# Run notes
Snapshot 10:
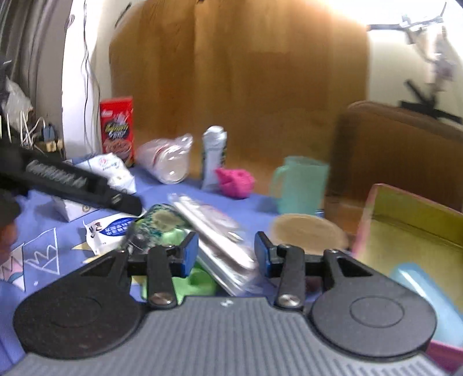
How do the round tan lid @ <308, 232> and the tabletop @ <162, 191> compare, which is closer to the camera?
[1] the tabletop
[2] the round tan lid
2
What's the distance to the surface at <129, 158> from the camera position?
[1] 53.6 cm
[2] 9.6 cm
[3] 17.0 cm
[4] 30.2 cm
1
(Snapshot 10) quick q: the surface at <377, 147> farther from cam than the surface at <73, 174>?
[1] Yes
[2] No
1
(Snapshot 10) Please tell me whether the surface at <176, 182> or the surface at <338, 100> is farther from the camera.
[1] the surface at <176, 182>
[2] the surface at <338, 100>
1
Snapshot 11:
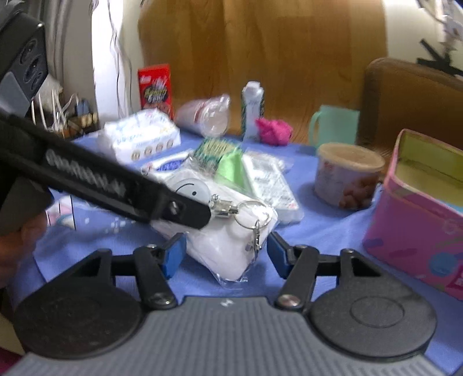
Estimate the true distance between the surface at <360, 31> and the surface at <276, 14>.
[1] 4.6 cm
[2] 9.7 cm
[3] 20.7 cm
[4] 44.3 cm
3
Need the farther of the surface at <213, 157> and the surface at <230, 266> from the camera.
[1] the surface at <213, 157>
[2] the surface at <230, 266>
1
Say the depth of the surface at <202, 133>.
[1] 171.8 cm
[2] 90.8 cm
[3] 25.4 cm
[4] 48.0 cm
4
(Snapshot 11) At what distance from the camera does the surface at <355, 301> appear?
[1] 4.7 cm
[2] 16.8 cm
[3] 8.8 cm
1
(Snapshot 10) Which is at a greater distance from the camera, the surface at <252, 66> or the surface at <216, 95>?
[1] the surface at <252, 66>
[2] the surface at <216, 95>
2
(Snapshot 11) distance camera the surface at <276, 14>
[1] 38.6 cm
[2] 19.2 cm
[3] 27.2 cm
1
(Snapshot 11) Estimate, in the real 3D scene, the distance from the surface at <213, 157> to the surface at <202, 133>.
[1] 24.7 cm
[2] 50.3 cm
1
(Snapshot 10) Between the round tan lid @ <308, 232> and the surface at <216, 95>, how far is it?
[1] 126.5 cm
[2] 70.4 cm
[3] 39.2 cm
3
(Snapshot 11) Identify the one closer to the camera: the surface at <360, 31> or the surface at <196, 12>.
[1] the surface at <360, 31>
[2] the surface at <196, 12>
1
